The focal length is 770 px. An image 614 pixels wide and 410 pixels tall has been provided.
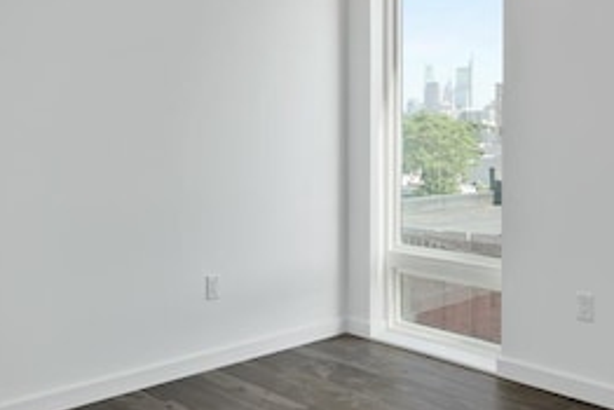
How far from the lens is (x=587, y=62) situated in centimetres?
349

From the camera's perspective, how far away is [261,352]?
4.32 meters

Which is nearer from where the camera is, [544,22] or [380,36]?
[544,22]

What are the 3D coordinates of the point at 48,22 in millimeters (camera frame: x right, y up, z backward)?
(-1141, 810, -3337)

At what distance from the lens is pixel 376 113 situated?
15.0 ft

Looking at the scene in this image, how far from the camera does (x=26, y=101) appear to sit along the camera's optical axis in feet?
10.8

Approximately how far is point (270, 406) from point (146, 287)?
833 millimetres

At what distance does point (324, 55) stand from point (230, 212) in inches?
44.7

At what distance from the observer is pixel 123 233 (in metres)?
3.70

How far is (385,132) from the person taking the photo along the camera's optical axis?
464 centimetres

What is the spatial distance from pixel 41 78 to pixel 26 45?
153 mm

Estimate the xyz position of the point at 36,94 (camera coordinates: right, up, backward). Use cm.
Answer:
(-118, 49, -333)

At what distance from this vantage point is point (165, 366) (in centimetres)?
390

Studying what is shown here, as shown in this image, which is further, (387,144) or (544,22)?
(387,144)

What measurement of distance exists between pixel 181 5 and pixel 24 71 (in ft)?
2.92

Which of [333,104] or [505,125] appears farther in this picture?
[333,104]

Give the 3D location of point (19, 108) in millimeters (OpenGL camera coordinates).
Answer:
(-1232, 418, -3287)

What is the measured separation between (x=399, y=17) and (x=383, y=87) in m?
0.44

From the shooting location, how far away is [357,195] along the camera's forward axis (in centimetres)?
469

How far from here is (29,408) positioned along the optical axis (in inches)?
135

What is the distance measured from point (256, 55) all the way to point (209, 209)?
2.91ft
